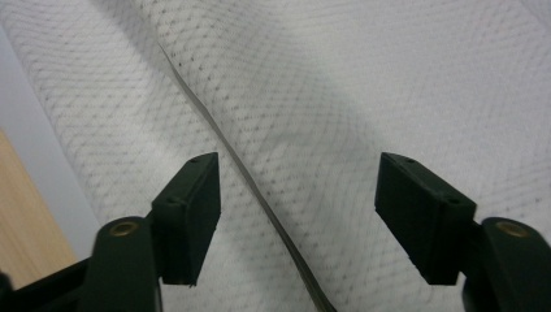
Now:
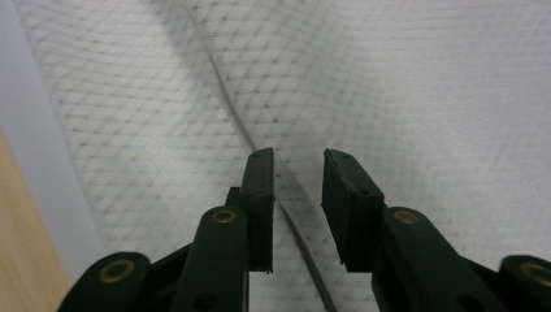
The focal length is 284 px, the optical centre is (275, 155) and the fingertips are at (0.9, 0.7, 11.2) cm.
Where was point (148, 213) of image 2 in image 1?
[133, 184]
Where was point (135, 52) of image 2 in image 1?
[98, 48]
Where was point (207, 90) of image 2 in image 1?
[167, 78]
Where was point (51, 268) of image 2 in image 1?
[53, 241]
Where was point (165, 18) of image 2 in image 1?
[119, 19]
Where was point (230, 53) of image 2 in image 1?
[172, 36]
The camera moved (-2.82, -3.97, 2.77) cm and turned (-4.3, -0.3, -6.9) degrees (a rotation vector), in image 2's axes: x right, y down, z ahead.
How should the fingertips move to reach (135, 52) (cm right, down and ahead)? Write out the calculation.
Same point in image 1: (98, 48)
Lens distortion: small
With the camera's turn undone = (98, 48) rotated by (4.3, 0.3, 6.9) degrees = (110, 2)
Shift in y = 2 − 52 = -50 px
Pixels from centre = 2 − 155 = -153 px
Depth = (focal length × move down − pixels from centre × move ahead) / shift = (284 × (-3.97) − (-153) × 2.77) / (-50) = (-1127.48 − (-423.81)) / (-50) = -703.67 / (-50) = 14.1 cm
Right of the camera = (x − centre x) × depth / focal length = (135 − 275) × 14.1 / 284 = -7.0 cm
Down from the camera = (y − centre y) × depth / focal length = (52 − 155) × 14.1 / 284 = -5.1 cm
From the fingertips = (right, down, depth) − fingertips = (-7.0, -5.1, 14.1) − (0.9, 0.7, 11.2) = (-7.9, -5.8, 2.9) cm
Would the fingertips close on that exact spot? no
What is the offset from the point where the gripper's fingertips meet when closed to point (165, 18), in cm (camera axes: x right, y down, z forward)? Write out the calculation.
Same point in image 1: (119, 19)
Lens distortion: small
With the camera's turn undone = (119, 19) rotated by (4.3, 0.3, 6.9) degrees = (134, -27)
Shift in y = -27 − 18 = -45 px
Pixels from centre = -27 − 155 = -182 px
Depth = (focal length × move down − pixels from centre × move ahead) / shift = (284 × (-3.97) − (-182) × 2.77) / (-45) = (-1127.48 − (-504.14)) / (-45) = -623.34 / (-45) = 13.9 cm
Right of the camera = (x − centre x) × depth / focal length = (165 − 275) × 13.9 / 284 = -5.4 cm
Down from the camera = (y − centre y) × depth / focal length = (18 − 155) × 13.9 / 284 = -6.7 cm
From the fingertips = (right, down, depth) − fingertips = (-5.4, -6.7, 13.9) − (0.9, 0.7, 11.2) = (-6.3, -7.4, 2.7) cm
Would the fingertips close on that exact spot? no
